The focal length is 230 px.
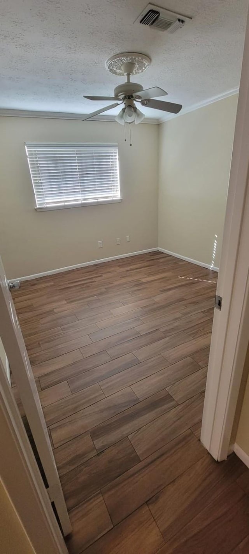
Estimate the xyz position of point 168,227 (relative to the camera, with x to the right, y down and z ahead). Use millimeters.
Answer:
(881, -978, 4523)

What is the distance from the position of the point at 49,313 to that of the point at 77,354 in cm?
91

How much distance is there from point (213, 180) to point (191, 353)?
2.66 meters

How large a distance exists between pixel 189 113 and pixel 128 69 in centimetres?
186

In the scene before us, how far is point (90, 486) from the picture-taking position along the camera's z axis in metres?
1.16

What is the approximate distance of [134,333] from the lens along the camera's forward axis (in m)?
2.32

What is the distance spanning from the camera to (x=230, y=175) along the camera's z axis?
782mm

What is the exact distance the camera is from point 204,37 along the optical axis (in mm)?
1702

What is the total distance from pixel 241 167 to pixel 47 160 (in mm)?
3454

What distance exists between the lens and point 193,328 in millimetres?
2316

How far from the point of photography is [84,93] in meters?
2.60

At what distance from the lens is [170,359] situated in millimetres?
1927

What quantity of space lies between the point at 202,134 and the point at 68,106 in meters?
1.95

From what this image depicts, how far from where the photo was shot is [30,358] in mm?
2051

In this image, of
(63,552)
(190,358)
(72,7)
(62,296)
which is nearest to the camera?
(63,552)

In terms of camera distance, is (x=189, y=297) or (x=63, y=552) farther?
(x=189, y=297)

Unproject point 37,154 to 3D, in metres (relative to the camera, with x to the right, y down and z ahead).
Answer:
(-1.29, -1.82, 3.38)

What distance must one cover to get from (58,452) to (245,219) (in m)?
1.54

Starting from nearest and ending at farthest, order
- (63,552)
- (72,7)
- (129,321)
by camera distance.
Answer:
(63,552) → (72,7) → (129,321)

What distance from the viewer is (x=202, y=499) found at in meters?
1.08

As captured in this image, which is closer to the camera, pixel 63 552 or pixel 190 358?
pixel 63 552

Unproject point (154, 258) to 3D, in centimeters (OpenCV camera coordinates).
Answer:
(59, -37, 448)

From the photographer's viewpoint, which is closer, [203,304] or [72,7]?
[72,7]
